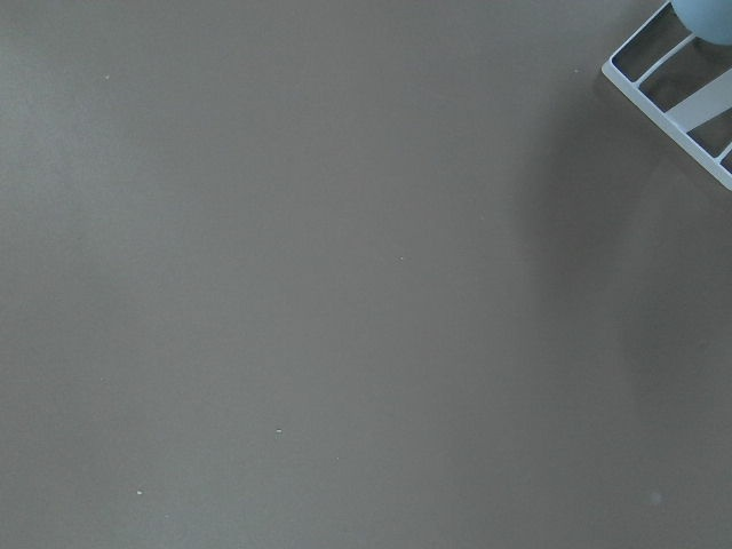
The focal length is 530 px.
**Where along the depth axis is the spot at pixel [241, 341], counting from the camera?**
Roughly 38.2 cm from the viewpoint.

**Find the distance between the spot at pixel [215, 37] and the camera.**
39.7 cm, roughly.

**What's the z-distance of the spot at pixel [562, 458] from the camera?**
Estimated at 36.9 cm.

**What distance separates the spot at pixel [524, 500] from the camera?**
Its depth is about 36.8 cm.

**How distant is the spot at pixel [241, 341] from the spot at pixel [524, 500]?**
Looks like 22.7 cm.

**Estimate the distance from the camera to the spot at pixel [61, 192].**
I'd estimate 39.3 cm.

